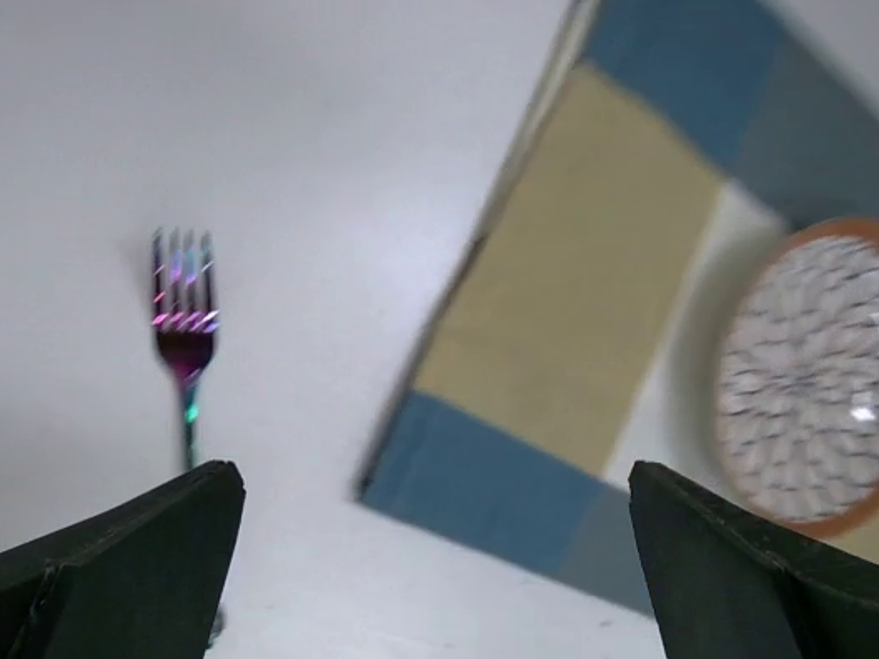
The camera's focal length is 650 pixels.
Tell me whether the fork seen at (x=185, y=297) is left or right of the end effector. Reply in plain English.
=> Pretty sure it's left.
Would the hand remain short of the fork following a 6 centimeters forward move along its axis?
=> Yes.
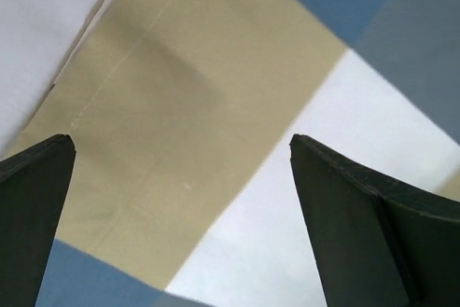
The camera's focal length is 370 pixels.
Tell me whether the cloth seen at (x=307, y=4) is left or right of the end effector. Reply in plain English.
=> Pretty sure it's right.
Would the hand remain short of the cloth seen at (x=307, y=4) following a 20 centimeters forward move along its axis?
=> No.
